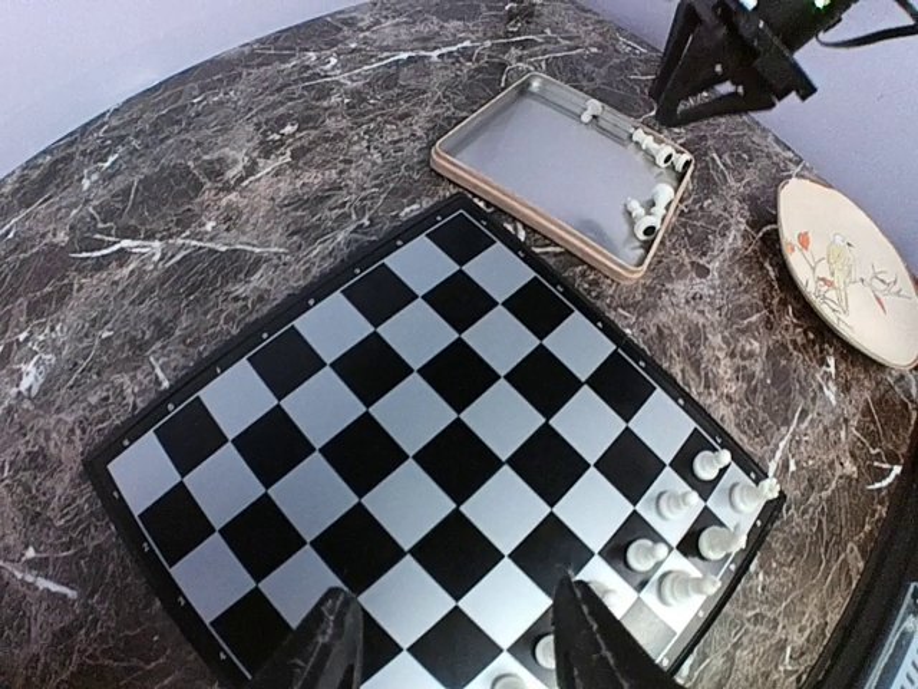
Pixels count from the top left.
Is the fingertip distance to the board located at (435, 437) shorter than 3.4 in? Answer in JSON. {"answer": false}
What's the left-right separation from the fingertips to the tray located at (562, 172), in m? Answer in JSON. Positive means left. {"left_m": -0.084}
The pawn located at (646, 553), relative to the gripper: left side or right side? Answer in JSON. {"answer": "right"}
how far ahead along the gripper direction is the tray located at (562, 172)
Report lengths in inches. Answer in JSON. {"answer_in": 12.4}
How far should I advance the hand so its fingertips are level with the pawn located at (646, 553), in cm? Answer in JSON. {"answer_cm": 8.9}
